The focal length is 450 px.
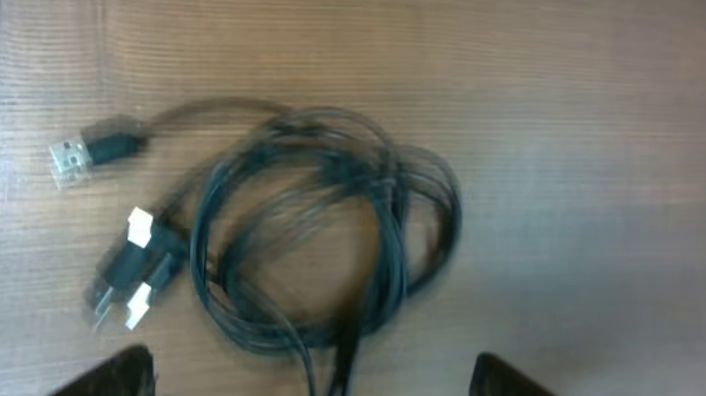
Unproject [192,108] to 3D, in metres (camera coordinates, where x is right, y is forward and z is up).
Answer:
(-0.067, 0.183, 0.037)

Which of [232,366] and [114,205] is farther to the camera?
[232,366]

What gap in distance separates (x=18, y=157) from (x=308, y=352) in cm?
14.8

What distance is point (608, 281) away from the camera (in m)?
0.257

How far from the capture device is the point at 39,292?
0.172 metres

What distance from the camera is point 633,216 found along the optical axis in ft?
0.843

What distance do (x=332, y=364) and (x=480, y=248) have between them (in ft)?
0.307

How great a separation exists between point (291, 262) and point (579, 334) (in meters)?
0.168

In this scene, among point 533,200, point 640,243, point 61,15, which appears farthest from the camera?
point 640,243

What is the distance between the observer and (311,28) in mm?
194

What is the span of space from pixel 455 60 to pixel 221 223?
0.430ft

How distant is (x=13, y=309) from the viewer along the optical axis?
0.557 ft

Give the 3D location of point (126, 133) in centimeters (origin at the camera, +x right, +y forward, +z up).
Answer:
(-9.1, 17.6, 2.6)

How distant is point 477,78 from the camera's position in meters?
0.220

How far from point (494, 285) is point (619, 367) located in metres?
0.102

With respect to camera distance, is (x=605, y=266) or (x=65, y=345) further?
(x=605, y=266)

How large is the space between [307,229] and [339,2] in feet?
0.328

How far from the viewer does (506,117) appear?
227mm

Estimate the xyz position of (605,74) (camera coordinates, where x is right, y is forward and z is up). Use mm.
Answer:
(128, 241, 63)

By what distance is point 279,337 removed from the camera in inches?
8.05

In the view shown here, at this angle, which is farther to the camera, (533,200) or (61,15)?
(533,200)

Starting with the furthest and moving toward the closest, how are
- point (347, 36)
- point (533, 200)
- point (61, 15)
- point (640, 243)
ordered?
1. point (640, 243)
2. point (533, 200)
3. point (347, 36)
4. point (61, 15)

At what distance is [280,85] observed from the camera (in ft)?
0.633
